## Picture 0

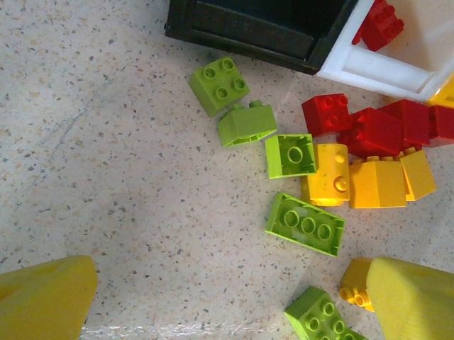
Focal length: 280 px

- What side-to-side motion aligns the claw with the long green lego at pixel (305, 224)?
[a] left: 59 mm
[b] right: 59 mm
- [b]
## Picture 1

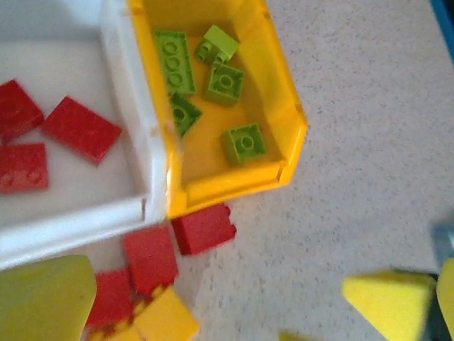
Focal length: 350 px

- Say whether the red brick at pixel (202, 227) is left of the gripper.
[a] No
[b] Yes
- [b]
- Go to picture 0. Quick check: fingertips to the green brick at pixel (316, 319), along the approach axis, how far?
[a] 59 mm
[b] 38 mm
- [a]
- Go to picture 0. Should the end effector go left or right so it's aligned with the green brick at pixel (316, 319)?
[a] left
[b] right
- [b]
